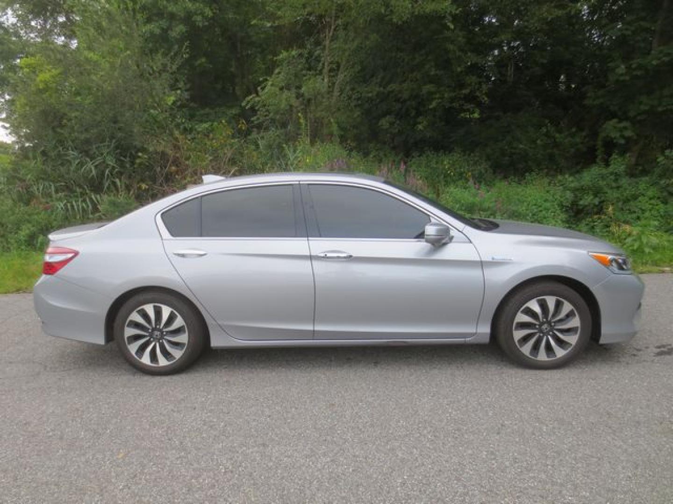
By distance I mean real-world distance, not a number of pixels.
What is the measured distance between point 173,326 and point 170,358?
10.3 inches

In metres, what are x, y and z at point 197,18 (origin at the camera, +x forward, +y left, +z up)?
(14.96, 4.12, 6.93)

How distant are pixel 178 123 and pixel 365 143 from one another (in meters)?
4.39

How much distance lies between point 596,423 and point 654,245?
5433 mm

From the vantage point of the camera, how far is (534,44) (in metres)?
12.0

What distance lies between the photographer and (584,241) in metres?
4.08

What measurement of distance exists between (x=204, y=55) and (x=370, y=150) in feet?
29.4

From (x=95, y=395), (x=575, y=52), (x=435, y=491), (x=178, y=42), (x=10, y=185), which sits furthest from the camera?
(x=178, y=42)

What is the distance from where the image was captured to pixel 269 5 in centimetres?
1235

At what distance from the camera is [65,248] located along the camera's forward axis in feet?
13.1

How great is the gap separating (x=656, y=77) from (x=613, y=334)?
846cm

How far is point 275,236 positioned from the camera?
12.9ft

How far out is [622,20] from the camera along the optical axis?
413 inches

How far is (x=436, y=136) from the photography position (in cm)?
1212

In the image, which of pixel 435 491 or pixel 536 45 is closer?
pixel 435 491

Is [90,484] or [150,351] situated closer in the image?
[90,484]

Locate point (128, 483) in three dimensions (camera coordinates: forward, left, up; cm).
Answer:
(267, 110, -123)

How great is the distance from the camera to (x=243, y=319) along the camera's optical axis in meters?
3.89

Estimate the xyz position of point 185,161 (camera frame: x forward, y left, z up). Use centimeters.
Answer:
(1003, 300, 181)

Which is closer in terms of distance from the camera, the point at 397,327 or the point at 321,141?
the point at 397,327

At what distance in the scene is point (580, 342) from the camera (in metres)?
3.86

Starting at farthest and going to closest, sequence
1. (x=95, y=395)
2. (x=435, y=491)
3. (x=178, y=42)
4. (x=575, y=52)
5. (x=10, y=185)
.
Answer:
(x=178, y=42) → (x=575, y=52) → (x=10, y=185) → (x=95, y=395) → (x=435, y=491)

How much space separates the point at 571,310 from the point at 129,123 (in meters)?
8.91
